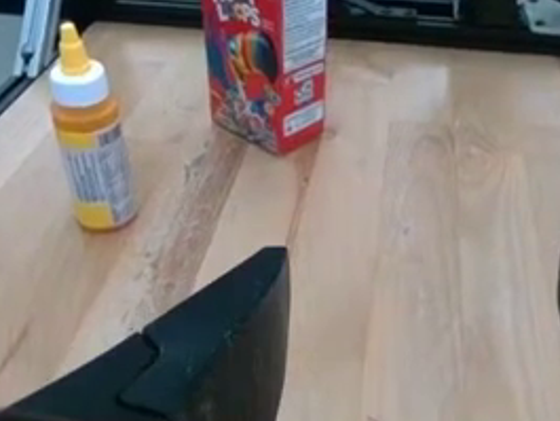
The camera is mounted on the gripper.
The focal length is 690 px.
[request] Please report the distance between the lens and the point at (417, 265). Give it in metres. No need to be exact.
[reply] That's 0.38 m.
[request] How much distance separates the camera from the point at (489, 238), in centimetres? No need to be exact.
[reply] Around 39 cm.
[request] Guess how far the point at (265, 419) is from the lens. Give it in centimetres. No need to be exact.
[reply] Roughly 9 cm.
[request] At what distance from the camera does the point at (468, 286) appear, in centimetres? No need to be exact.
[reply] It's 36 cm away.
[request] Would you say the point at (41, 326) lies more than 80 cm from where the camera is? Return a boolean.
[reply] False
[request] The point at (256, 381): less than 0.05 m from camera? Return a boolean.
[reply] False
